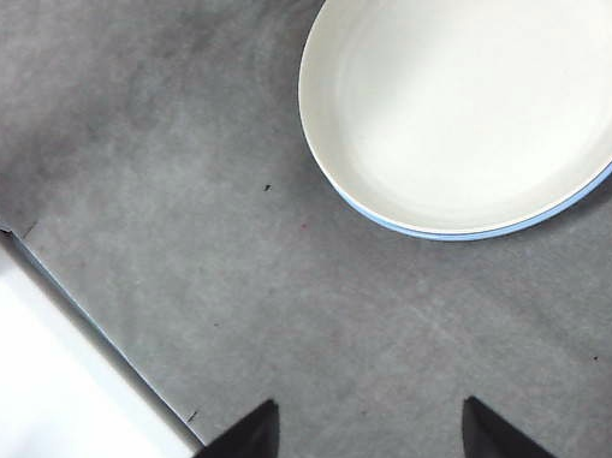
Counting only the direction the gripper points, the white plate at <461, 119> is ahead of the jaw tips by 240 millimeters.
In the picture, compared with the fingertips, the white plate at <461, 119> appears higher.
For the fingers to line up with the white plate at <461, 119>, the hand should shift 56 millimeters to the right.
